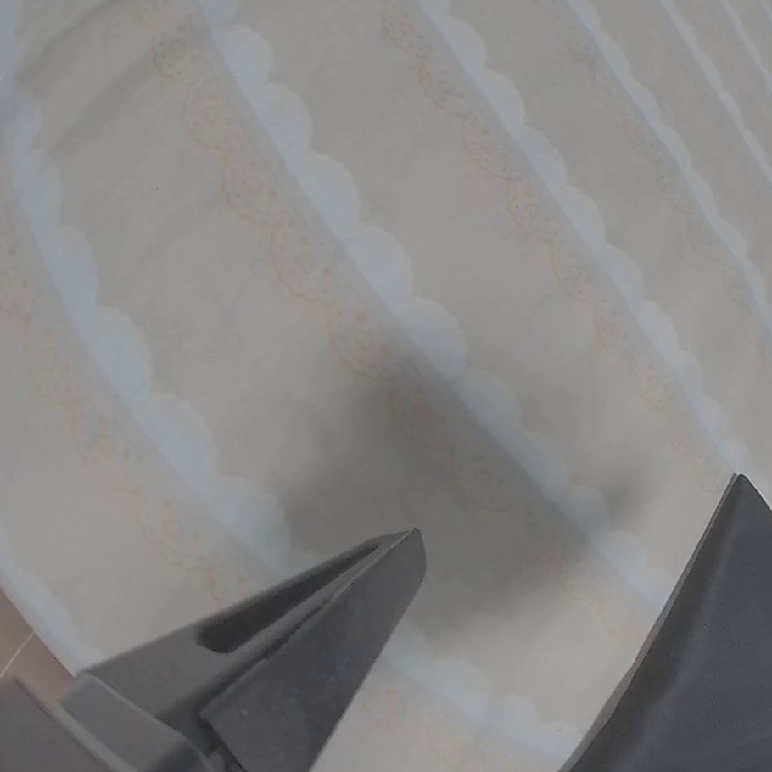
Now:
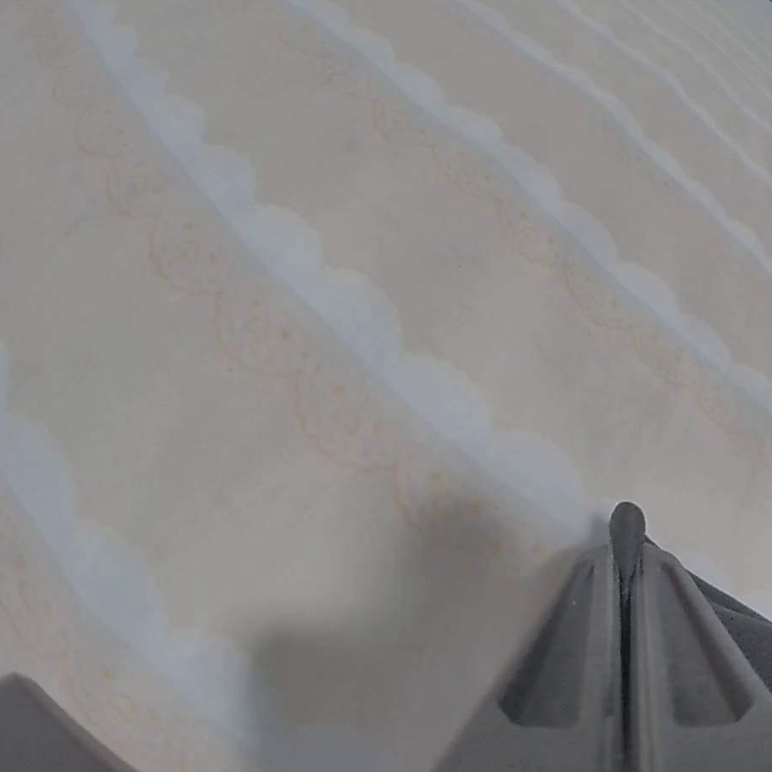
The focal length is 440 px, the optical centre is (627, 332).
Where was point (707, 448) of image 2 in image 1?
out of view
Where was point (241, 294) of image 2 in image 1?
[646, 360]
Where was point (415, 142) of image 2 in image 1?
[709, 254]
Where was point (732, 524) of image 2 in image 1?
out of view
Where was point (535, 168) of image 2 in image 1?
[757, 274]
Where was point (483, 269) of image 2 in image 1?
[735, 348]
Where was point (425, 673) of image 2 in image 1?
[697, 543]
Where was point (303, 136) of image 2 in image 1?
[659, 244]
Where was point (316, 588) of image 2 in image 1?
[671, 506]
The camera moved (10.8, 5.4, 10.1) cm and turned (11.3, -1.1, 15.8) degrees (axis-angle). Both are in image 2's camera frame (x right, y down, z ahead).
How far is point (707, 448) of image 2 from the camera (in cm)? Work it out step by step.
Match in image 1: out of view, so can't triangulate
Estimated depth ≈ 13.6 cm
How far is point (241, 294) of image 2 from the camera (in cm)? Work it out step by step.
Match in image 1: (646, 360)
Lens distortion: too large to triangulate
Estimated depth ≈ 8.1 cm
